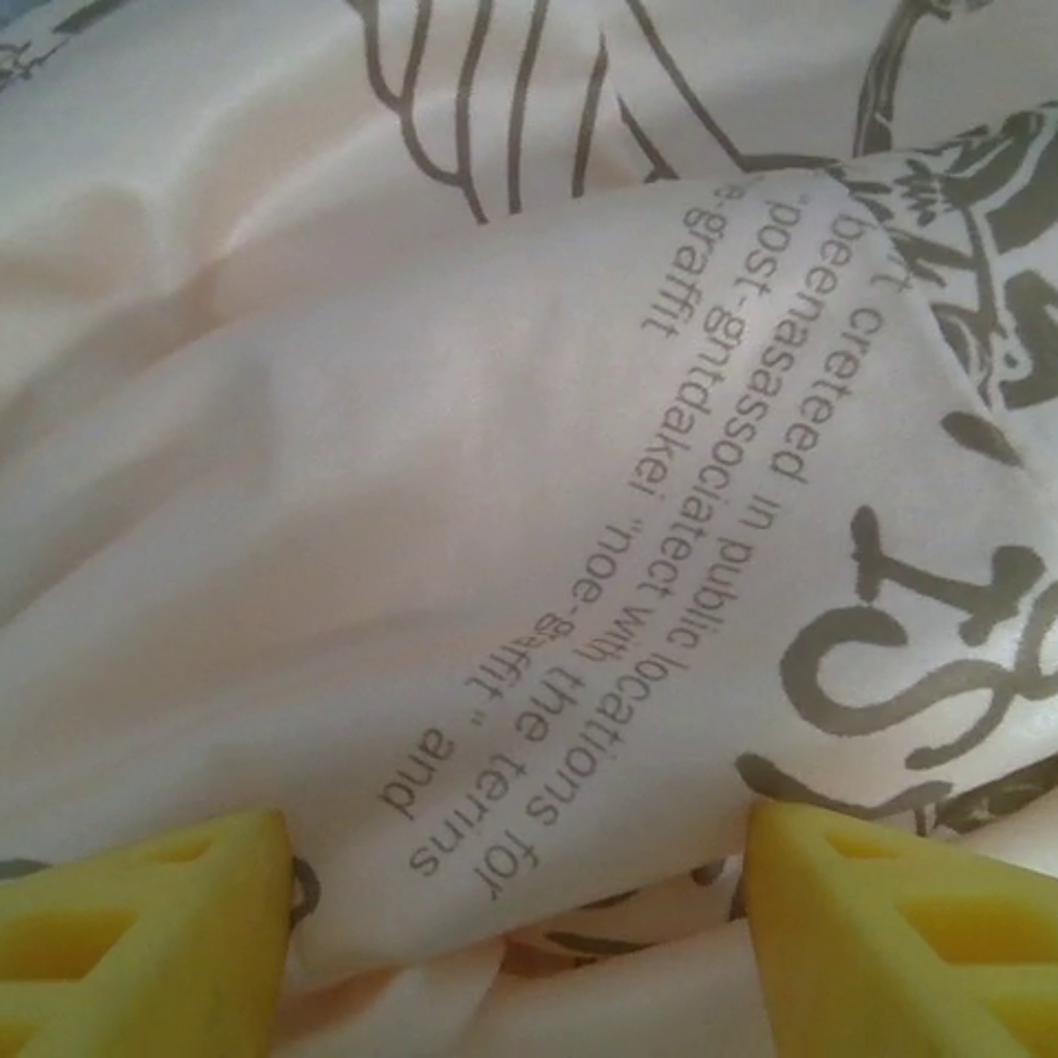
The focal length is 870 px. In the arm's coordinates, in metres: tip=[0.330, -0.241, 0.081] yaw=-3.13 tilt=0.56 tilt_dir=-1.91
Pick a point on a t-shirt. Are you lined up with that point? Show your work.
T-shirt: at (450, 441)
Going straight down, the gripper lands at: (514, 855)
Offset right in the picture ≈ -0.006 m
Offset up in the picture ≈ 0.046 m
Picture right, in the arm's axes = (cos(yaw), sin(yaw)) = (cos(-3.13), sin(-3.13)) = (-1.000, -0.012)
Picture up, in the arm's axes = (-sin(yaw), cos(yaw)) = (0.012, -1.000)
Move = offset right × picture right + offset up × picture up = -0.006 × (-1.000, -0.012) + 0.046 × (0.012, -1.000) = (0.007, -0.046) m
Target = tip + move = (0.330, -0.241) + (0.007, -0.046) = (0.337, -0.287) m
Length of the move = √(0.007² + (-0.046)²) = 0.047 m
Lined up (within 0.02 m)? 0.047 ≥ 0.02, so no
